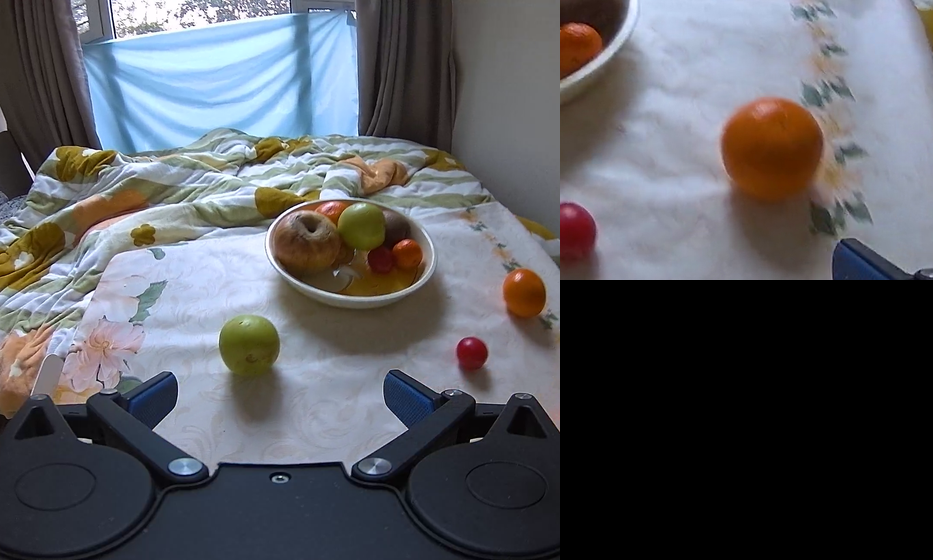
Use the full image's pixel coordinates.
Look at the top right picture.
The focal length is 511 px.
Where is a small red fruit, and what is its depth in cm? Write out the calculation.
Location: (567, 230)
Endpoints: (568, 202), (568, 264)
Size in pixels = 264 - 202 = 62 px
Actual size ≈ 3.2 cm
Distance from the camera = focal length * actual size / size in pixels = 511 * 3.2 / 62 = 26.4 cm
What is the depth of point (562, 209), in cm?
25.4
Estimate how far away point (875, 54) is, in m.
0.356
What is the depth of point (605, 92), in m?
0.342
